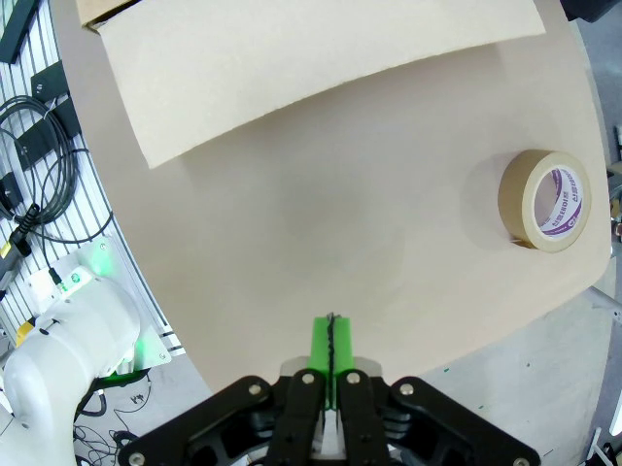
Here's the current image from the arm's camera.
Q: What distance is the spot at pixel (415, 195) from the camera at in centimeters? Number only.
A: 34.5
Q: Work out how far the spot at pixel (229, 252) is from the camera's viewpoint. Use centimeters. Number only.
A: 35.3
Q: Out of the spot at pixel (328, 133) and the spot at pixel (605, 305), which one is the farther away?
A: spot at pixel (605, 305)
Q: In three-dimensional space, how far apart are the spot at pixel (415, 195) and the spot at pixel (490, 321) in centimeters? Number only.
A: 19.5
